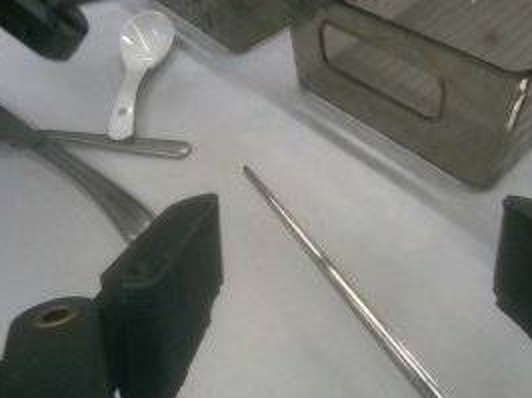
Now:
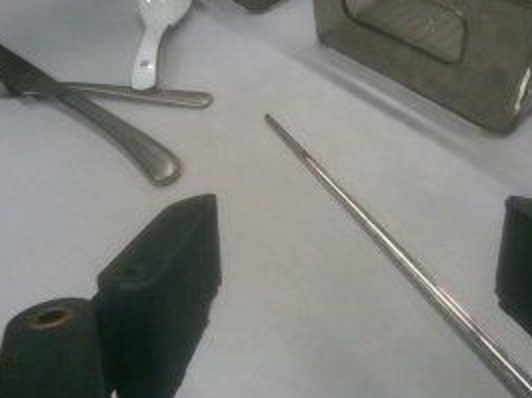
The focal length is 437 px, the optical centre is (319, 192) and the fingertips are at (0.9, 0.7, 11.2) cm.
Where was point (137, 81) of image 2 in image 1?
[114, 130]
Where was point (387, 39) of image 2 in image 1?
[365, 89]
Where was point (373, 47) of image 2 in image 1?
[352, 94]
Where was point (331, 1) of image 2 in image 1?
[310, 47]
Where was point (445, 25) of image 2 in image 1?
[421, 81]
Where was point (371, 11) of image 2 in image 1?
[349, 58]
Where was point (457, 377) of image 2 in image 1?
out of view
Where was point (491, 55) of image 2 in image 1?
[469, 113]
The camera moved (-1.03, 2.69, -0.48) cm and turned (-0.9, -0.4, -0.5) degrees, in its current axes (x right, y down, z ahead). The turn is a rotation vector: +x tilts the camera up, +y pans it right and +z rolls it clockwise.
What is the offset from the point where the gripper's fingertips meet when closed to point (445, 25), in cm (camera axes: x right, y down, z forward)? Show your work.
Same point in image 1: (421, 81)
Lens distortion: small
Corrected for the turn = (421, 81) rotated by (0.9, 0.4, 0.5) degrees = (426, 74)
Parallax in y = 74 - 25 = 49 px
Pixels from centre = 74 - 192 = -118 px
Depth = (focal length × move down - pixels from centre × move ahead) / parallax = (437 × 2.69 - (-118) × (-0.48)) / 49 = (1175.53 - 56.64) / 49 = 1118.89 / 49 = 22.8 cm
Right of the camera = (x - centre x) × depth / focal length = (445 - 319) × 22.8 / 437 = 6.6 cm
Down from the camera = (y - centre y) × depth / focal length = (25 - 192) × 22.8 / 437 = -8.7 cm
From the fingertips = (right, down, depth) - fingertips = (6.6, -8.7, 22.8) - (0.9, 0.7, 11.2) = (5.7, -9.4, 11.6) cm
Between the fingers? no
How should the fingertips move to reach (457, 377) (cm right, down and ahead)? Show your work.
Same point in image 1: out of view, so can't triangulate
Depth by eye ≈ 16.4 cm
Right of the camera = (x - centre x) × depth / focal length = (457 - 319) × 16.4 / 437 = 5.2 cm
Down from the camera = (y - centre y) × depth / focal length = (377 - 192) × 16.4 / 437 = 6.9 cm
From the fingertips = (right, down, depth) - fingertips = (5.2, 6.9, 16.4) - (0.9, 0.7, 11.2) = (4.3, 6.2, 5.2) cm
Between the fingers? no
